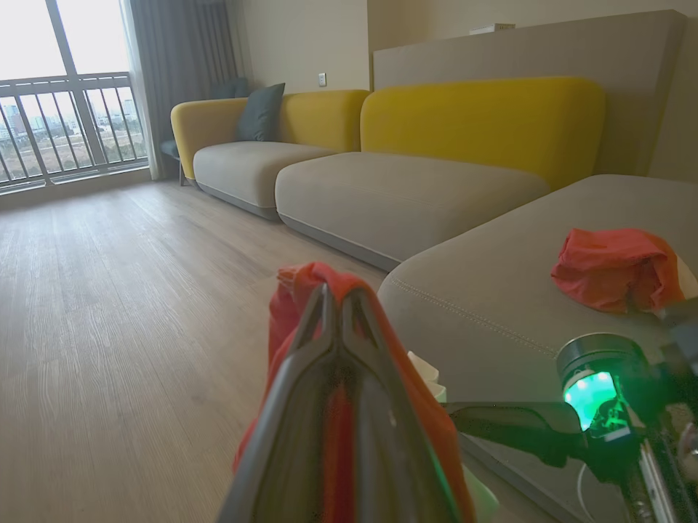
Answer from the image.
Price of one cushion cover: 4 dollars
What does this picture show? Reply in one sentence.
A gripper holds a piece of reddish-orange cloth in a room with a wood-look floor, a long sofa and a large window with a railing.
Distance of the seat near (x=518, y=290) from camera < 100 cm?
Yes.
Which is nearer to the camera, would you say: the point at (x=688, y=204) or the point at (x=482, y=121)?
The point at (x=688, y=204).
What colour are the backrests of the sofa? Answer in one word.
Yellow
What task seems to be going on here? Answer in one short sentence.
A robot seems to be picking up pieces of cloth around the sofa.
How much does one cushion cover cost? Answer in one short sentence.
One cushion cover costs 4 dollars.
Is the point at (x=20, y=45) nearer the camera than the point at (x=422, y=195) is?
No.
